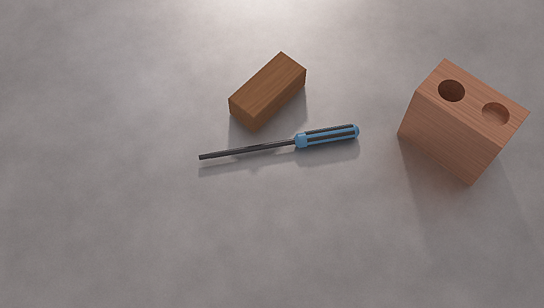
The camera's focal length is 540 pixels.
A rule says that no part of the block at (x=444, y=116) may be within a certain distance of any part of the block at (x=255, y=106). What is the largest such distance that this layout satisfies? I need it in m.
0.096 meters.
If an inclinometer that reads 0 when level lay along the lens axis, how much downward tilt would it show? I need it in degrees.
63°.
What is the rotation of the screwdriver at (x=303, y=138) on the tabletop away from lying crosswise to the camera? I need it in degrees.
11°.
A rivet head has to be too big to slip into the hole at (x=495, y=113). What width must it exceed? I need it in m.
0.021 meters.
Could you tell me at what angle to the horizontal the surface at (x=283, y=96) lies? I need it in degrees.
90°.
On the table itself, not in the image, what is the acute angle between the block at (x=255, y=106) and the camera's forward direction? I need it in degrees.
41°.
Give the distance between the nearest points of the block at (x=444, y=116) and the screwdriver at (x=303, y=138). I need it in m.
0.035 meters.
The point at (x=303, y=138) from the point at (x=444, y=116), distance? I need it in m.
0.118 meters.
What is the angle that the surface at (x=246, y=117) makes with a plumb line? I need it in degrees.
1°.
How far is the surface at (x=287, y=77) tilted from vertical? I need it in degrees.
90°.
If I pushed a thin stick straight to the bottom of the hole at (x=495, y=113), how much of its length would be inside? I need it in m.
0.007 meters.
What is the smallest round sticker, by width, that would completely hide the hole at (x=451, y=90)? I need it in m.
0.021 meters.
